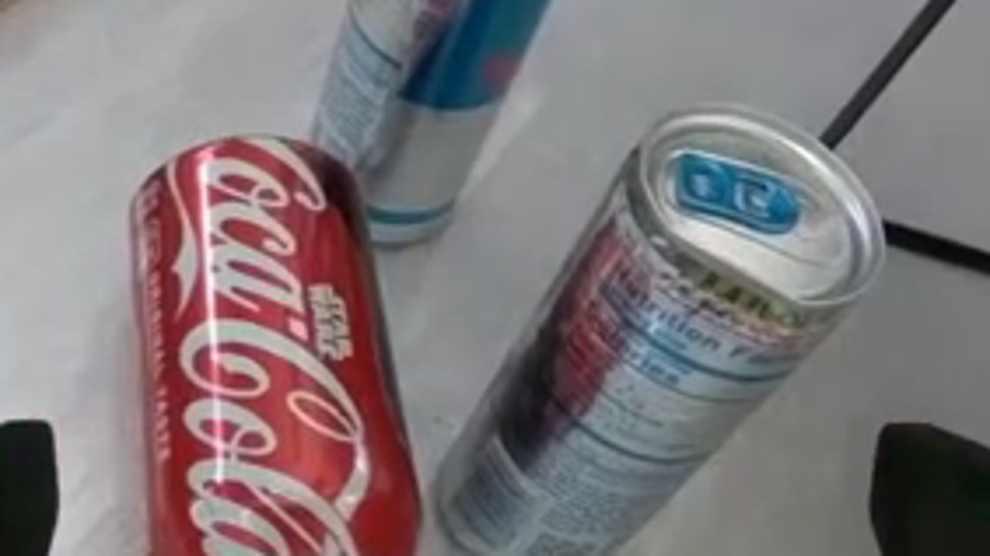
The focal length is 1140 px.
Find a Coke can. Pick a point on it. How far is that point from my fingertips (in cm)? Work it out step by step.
Where the fingertips would meet: at (457, 467), depth ≈ 11.0 cm
Coke can: at (267, 400), depth ≈ 25.0 cm
Forward = object depth − fingertip depth = 25.0 − 11.0 = 14.0 cm
Right of the fingertips ≈ -2.9 cm
Down from the fingertips ≈ 1.0 cm
Total distance = √(forward² + right² + down²) = √(14.0² + (-2.9)² + 1.0²) = 14.3 cm
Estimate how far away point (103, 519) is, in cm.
29.4
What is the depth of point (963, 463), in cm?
9.3
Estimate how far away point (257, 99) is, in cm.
39.6
